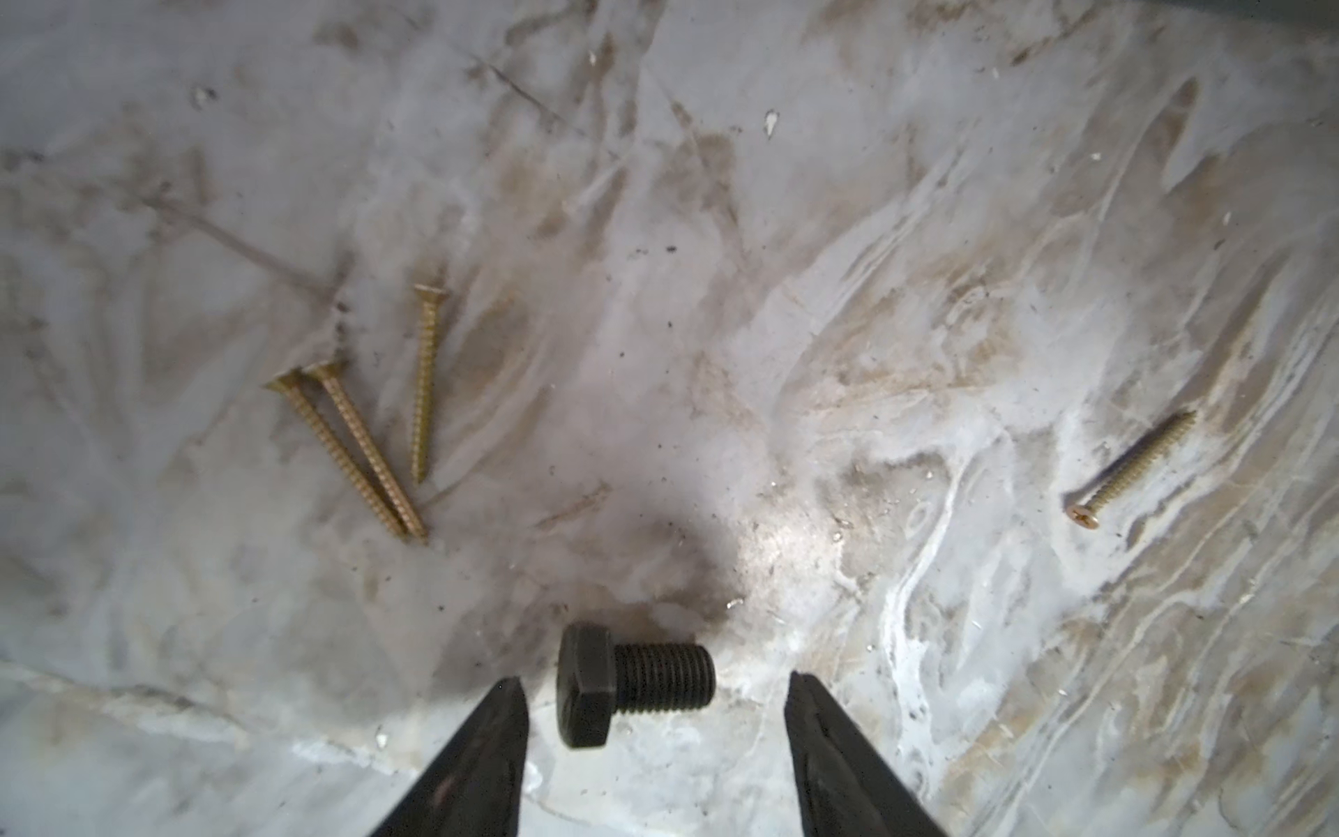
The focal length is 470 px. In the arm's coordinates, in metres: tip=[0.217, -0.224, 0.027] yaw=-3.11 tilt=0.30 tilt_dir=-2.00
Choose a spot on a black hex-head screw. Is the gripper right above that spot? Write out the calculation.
Black hex-head screw: at (611, 678)
Going straight down, the gripper lands at: (650, 680)
Error right in the picture ≈ -0.009 m
Error up in the picture ≈ 0.006 m
Picture right, in the arm's axes = (cos(yaw), sin(yaw)) = (cos(-3.11), sin(-3.11)) = (-1.000, -0.032)
Picture up, in the arm's axes = (-sin(yaw), cos(yaw)) = (0.032, -1.000)
Move = error right · picture right + error up · picture up = -0.009 · (-1.000, -0.032) + 0.006 · (0.032, -1.000) = (0.009, -0.006) m
Goal = tip + move = (0.217, -0.224) + (0.009, -0.006) = (0.226, -0.230) m
Length of the move = √(0.009² + (-0.006)²) = 0.011 m
Lined up (within 0.02 m)? 0.011 < 0.02, so yes
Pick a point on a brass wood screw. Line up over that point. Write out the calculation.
Brass wood screw: at (1169, 434)
Going straight down, the gripper lands at: (650, 680)
Error right in the picture ≈ 0.136 m
Error up in the picture ≈ 0.046 m
Picture right, in the arm's axes = (cos(yaw), sin(yaw)) = (cos(-3.11), sin(-3.11)) = (-1.000, -0.032)
Picture up, in the arm's axes = (-sin(yaw), cos(yaw)) = (0.032, -1.000)
Move = error right · picture right + error up · picture up = 0.136 · (-1.000, -0.032) + 0.046 · (0.032, -1.000) = (-0.135, -0.050) m
Goal = tip + move = (0.217, -0.224) + (-0.135, -0.050) = (0.082, -0.274) m
Length of the move = √((-0.135)² + (-0.050)²) = 0.144 m
Lined up to begin with (within 0.02 m)? 0.144 ≥ 0.02, so no
